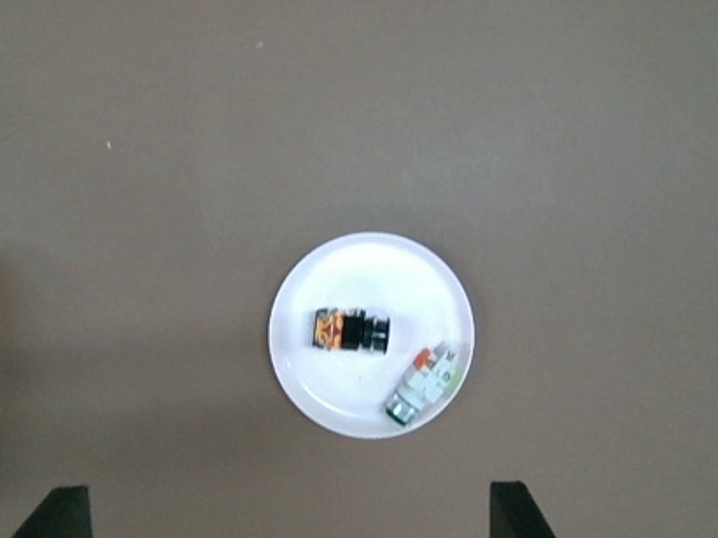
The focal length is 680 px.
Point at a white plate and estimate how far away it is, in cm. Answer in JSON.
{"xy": [384, 274], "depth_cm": 62.2}
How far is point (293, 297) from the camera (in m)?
0.619
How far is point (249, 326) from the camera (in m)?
0.627
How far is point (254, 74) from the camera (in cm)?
62.6
